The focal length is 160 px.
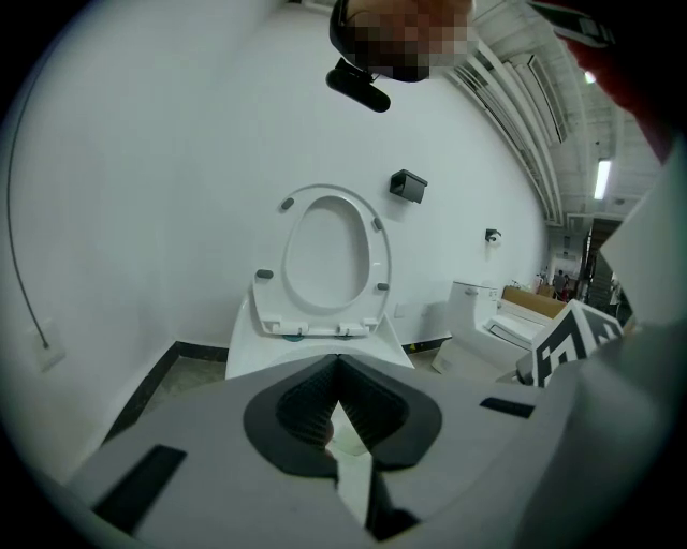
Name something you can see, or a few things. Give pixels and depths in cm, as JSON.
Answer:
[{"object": "toilet", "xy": [321, 328], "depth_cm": 41.2}]

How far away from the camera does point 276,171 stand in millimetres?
609

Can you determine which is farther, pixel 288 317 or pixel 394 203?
pixel 394 203

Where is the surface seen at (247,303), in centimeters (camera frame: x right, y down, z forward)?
(-21.9, 6.7, 34.4)

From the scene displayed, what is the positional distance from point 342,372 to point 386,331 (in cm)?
38.4

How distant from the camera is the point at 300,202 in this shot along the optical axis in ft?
1.284

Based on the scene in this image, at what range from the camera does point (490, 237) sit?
3.751ft

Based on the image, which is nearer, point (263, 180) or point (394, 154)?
point (263, 180)

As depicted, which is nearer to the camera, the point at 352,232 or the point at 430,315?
the point at 352,232

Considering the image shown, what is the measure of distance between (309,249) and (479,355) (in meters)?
1.007

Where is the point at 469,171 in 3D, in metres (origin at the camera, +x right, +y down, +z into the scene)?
(1.022, -0.837, 0.959)

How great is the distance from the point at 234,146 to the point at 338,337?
87.4 cm

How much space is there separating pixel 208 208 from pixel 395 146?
3.268 feet

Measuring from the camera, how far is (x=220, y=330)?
0.659m

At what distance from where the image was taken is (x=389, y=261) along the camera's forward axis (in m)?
0.469

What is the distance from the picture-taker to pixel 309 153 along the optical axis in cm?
63.5

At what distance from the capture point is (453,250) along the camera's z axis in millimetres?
1021

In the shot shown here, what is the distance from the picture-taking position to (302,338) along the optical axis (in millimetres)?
388
